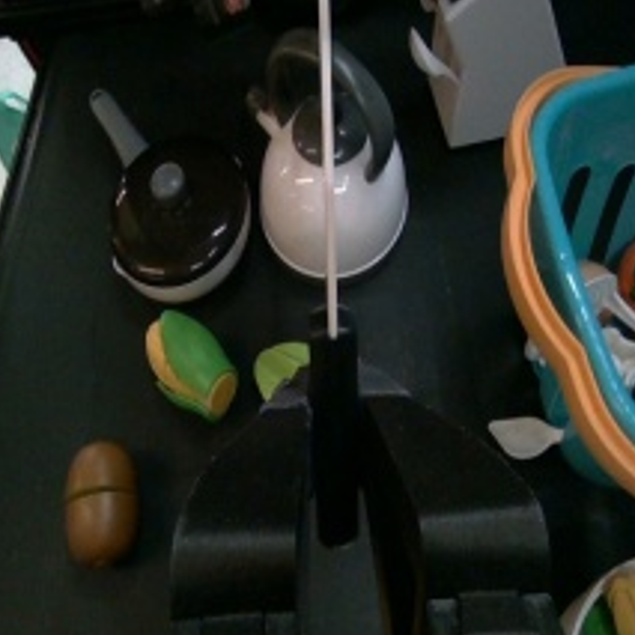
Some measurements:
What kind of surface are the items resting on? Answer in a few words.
A dark, black surface
What's the depth of the white knife block at pixel (x=493, y=34) in this frame? Measure in centimetres.
35.0 cm
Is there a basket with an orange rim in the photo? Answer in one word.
Yes
What distance separates the white kettle at pixel (x=365, y=216) from the camera? Measure in centimetres.
35.2 cm
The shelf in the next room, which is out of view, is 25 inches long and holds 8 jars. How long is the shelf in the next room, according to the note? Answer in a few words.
25 inches
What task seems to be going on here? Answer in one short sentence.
A gripper seems to be picking up or sorting toy kitchen items.
